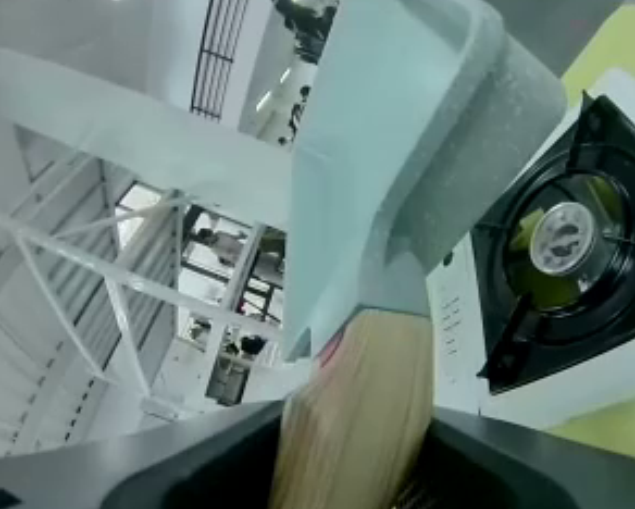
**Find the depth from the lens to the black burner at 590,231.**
0.222 m

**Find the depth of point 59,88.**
1.148 m

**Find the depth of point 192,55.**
6.457 m

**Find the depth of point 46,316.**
3.013 m

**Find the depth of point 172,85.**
7.006 m

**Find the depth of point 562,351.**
0.219 m

